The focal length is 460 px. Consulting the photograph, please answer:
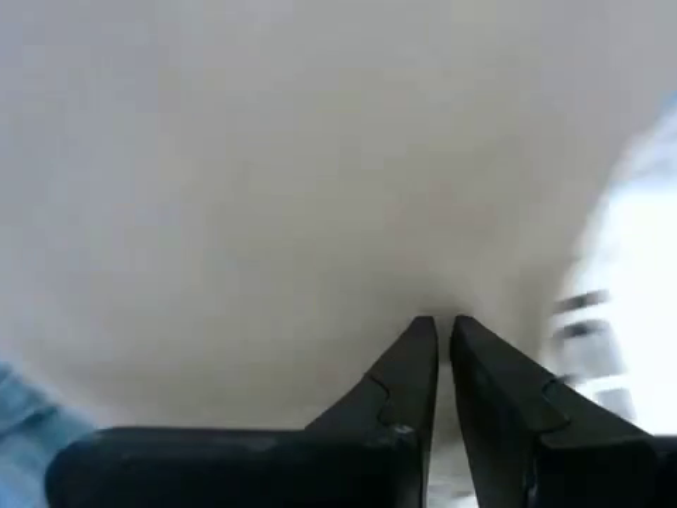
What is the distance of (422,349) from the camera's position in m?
0.084

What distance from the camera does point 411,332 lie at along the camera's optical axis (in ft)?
0.307

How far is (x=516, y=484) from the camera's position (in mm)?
59

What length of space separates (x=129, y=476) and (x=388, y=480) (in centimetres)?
2.1

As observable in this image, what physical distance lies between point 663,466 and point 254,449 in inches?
1.23

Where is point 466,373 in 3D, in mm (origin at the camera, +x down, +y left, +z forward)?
(23, -25, 85)

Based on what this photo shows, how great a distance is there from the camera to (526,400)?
2.48 inches

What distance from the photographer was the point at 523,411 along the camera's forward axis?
0.197ft

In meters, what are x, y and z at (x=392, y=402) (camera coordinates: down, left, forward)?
(0.021, -0.008, 0.064)

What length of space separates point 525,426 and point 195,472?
41 mm

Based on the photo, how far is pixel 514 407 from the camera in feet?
0.201

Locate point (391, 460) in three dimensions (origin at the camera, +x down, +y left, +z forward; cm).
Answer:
(1.6, -0.4, 3.5)

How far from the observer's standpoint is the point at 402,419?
60 mm

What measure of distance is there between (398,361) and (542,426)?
0.028 meters

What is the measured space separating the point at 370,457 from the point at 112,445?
0.067 feet

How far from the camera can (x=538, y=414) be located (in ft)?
0.193

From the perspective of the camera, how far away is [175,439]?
0.121ft
